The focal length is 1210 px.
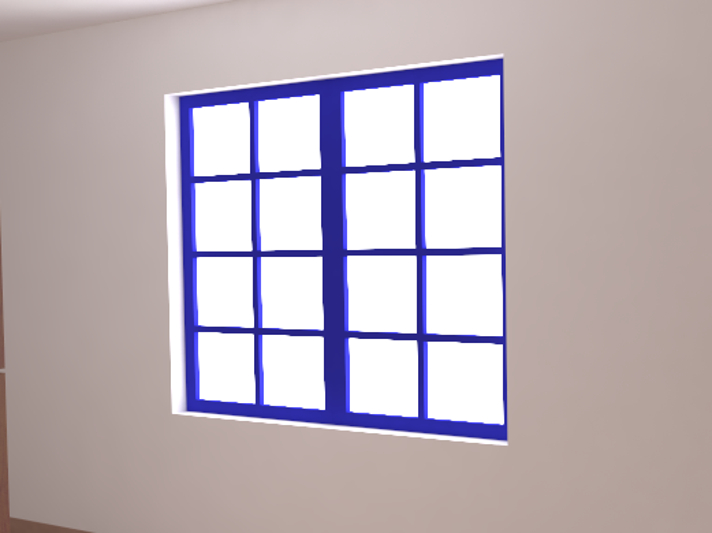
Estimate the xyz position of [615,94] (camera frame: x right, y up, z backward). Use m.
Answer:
(0.89, 0.59, -4.17)

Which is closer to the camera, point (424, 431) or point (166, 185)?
point (424, 431)

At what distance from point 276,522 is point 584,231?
186 centimetres

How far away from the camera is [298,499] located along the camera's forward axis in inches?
198

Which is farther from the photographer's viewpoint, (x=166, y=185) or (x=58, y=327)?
(x=58, y=327)

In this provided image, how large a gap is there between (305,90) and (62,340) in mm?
1818

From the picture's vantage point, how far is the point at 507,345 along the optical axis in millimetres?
4436

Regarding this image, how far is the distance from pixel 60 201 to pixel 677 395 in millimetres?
3165

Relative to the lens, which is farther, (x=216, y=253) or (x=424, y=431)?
(x=216, y=253)

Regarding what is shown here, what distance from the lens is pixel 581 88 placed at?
13.9 feet

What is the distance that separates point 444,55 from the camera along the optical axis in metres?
4.57

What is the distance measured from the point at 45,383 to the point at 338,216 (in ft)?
6.27

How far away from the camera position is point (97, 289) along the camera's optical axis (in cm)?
571

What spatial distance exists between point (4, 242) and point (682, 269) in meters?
3.53

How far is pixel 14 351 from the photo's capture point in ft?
20.0

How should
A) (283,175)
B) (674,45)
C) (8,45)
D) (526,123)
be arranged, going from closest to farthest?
(674,45) → (526,123) → (283,175) → (8,45)

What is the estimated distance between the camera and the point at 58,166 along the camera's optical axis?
19.2 ft

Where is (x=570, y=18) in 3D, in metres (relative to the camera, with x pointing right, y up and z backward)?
(0.75, 0.87, -4.26)

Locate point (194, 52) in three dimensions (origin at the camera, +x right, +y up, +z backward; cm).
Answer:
(-70, 93, -531)

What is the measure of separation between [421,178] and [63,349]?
2.14 metres

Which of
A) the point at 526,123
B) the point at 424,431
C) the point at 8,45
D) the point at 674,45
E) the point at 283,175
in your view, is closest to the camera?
the point at 674,45

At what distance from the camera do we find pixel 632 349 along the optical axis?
4154mm

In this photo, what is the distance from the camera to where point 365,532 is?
15.9 ft
